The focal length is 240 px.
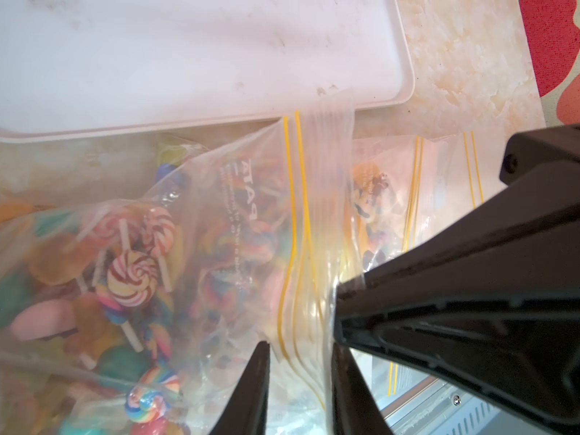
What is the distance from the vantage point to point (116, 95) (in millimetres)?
171

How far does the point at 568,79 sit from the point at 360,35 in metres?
0.475

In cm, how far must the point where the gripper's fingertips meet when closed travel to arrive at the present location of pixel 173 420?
11.0

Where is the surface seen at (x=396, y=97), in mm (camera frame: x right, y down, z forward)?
(124, -130, 276)

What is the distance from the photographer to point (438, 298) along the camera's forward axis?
6.1 cm

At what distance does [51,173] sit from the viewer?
0.513ft

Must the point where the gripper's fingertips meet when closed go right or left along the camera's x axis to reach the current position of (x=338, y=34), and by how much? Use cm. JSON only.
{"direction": "right", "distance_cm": 4.8}

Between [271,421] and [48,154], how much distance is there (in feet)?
0.718

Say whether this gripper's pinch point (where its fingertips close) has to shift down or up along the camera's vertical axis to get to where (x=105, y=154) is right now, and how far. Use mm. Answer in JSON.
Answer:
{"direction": "up", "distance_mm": 89}

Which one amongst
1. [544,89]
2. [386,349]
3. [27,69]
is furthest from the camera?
[544,89]

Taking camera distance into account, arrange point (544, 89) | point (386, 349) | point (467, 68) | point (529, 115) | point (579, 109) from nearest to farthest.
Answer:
point (386, 349)
point (467, 68)
point (529, 115)
point (579, 109)
point (544, 89)

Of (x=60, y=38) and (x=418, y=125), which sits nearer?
(x=60, y=38)

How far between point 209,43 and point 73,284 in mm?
185

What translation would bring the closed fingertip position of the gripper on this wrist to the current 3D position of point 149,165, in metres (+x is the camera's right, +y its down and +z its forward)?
(-0.103, -0.084, 0.081)

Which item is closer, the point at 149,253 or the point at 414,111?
the point at 149,253

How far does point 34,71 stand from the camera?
0.510 ft

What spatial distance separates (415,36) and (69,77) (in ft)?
1.189

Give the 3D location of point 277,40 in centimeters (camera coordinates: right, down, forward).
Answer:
(-1.1, -15.2, 22.1)

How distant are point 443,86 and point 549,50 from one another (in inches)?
13.67

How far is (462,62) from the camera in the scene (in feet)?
1.112

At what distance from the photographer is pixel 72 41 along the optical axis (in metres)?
0.164

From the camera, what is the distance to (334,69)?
245 mm

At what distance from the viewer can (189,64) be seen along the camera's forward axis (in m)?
0.190

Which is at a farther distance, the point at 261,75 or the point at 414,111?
the point at 414,111

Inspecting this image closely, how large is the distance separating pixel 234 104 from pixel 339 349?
186mm

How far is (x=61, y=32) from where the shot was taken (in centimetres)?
16.2

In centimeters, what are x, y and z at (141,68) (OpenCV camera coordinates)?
(-10.8, -10.1, 17.8)
